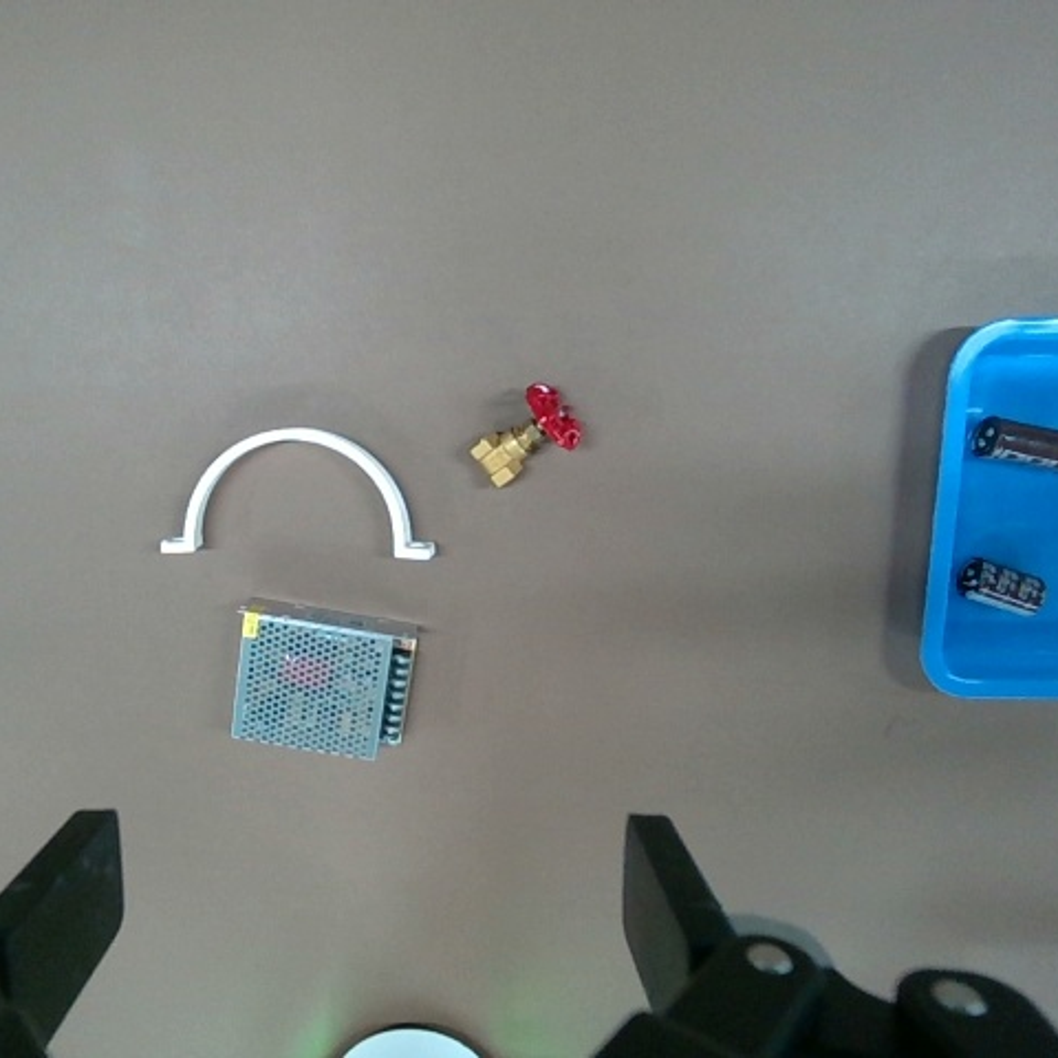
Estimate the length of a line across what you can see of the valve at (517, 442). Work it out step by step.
Physical span ≈ 7.0 cm
Edge pixels: (483, 468), (565, 407)
Span in pixels = sqrt((565 - 483)^2 + (468 - 407)^2) = 102 px
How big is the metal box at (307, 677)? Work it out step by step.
Physical span ≈ 12.4 cm
Edge pixels: (238, 666), (406, 694)
Span in pixels = sqrt((406 - 238)^2 + (694 - 666)^2) = 170 px
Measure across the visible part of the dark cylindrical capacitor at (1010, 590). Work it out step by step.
Physical span ≈ 6.0 cm
Edge pixels: (959, 573), (1043, 601)
Span in pixels = sqrt((1043 - 959)^2 + (601 - 573)^2) = 89 px
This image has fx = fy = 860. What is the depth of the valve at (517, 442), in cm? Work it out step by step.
Distance = focal length * physical span / span in pixels = 860 * 7.0 / 102 = 59.0 cm
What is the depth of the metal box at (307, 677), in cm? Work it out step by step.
Distance = focal length * physical span / span in pixels = 860 * 12.4 / 170 = 62.7 cm
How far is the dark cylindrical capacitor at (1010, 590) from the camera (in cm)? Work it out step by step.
Distance = focal length * physical span / span in pixels = 860 * 6.0 / 89 = 58.0 cm
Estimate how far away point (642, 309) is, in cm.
59.5
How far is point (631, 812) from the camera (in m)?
0.666
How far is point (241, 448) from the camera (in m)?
0.613
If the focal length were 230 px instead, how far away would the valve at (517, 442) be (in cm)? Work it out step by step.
Distance = focal length * physical span / span in pixels = 230 * 7.0 / 102 = 15.8 cm
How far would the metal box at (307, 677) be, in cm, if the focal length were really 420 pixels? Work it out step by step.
Distance = focal length * physical span / span in pixels = 420 * 12.4 / 170 = 30.6 cm
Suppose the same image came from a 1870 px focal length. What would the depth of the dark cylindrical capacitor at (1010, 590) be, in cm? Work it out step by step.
Distance = focal length * physical span / span in pixels = 1870 * 6.0 / 89 = 126.1 cm
